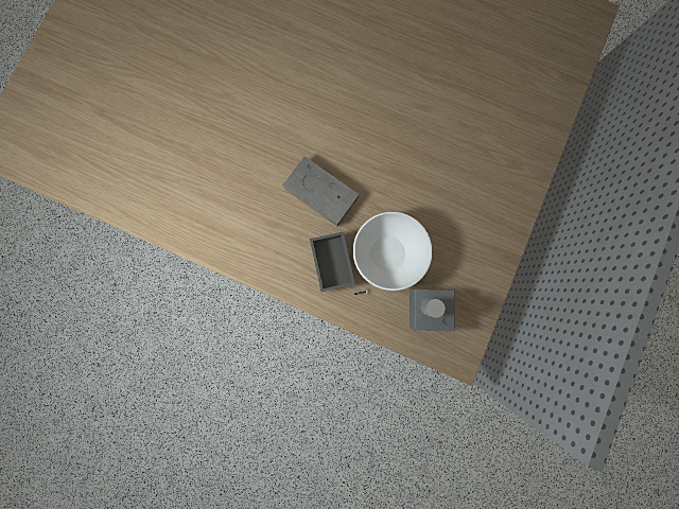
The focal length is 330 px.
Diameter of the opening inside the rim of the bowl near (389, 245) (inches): 6
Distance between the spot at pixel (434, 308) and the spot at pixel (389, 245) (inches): 7
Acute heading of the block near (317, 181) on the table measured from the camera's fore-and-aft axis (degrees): 54
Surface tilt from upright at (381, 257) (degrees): 90
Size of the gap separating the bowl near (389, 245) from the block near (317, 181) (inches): 2
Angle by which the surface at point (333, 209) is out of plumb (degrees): 90
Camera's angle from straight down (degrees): 5
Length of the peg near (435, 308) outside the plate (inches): 2
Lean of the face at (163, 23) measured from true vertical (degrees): 90
